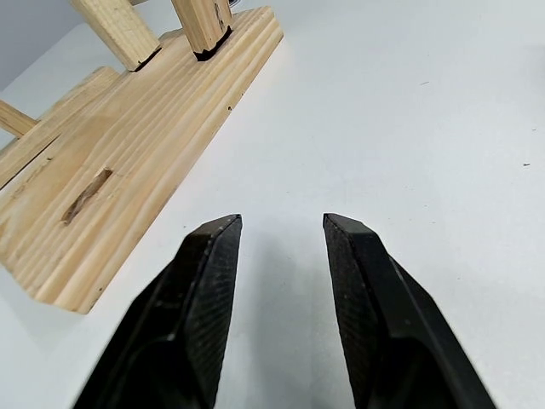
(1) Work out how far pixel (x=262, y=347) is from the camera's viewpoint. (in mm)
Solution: 103 mm
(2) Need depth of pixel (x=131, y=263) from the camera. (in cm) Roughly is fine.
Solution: 15 cm
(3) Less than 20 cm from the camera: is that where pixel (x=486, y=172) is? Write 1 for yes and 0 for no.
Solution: 1
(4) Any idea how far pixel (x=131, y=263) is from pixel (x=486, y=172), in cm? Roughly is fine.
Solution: 19 cm
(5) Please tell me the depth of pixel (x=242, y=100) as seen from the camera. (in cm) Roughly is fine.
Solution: 21 cm
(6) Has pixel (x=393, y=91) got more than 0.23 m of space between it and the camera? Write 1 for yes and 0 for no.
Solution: 0
